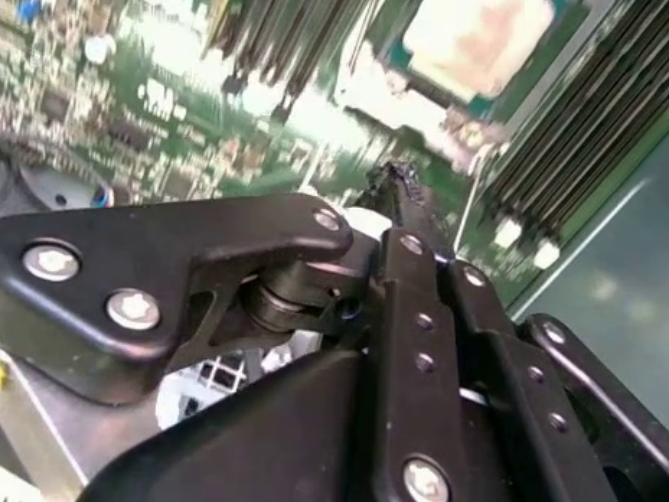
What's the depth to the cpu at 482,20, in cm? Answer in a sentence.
The z-distance from the camera to the cpu at 482,20 is 20.1 cm.
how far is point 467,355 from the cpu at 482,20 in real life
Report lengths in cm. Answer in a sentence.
The vector from the cpu at 482,20 to point 467,355 has a length of 14.2 cm.
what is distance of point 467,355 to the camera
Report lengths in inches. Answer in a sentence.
Seen from the camera, point 467,355 lies at a depth of 4.1 in.
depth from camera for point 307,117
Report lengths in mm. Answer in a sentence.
In this image, the depth of point 307,117 is roughly 235 mm.
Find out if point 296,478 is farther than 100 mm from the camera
No
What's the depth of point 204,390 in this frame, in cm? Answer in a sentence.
Point 204,390 has a depth from the camera of 21.9 cm.
